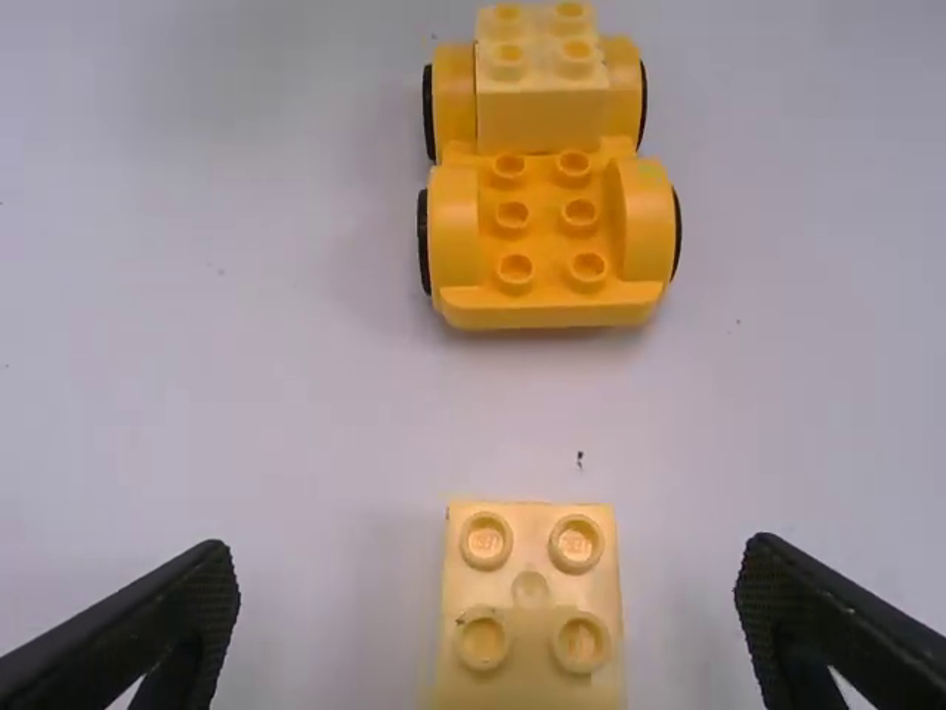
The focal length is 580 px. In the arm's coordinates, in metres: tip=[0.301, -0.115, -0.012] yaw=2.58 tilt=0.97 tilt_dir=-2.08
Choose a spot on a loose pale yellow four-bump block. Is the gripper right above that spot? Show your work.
Loose pale yellow four-bump block: pixel (531, 629)
Going straight down, the gripper lands at: (492, 579)
Offset right in the picture ≈ 0.007 m
Offset up in the picture ≈ -0.009 m
Picture right, in the arm's axes = (cos(yaw), sin(yaw)) = (cos(2.58), sin(2.58)) = (-0.846, 0.533)
Picture up, in the arm's axes = (-sin(yaw), cos(yaw)) = (-0.533, -0.846)
Move = offset right × picture right + offset up × picture up = 0.007 × (-0.846, 0.533) + (-0.009) × (-0.533, -0.846) = (-0.001, 0.011) m
Target = tip + move = (0.301, -0.115) + (-0.001, 0.011) = (0.300, -0.104) m
Distance to move = √((-0.001)² + 0.011²) = 0.011 m
Lined up (within 0.02 m)? 0.011 < 0.02, so yes
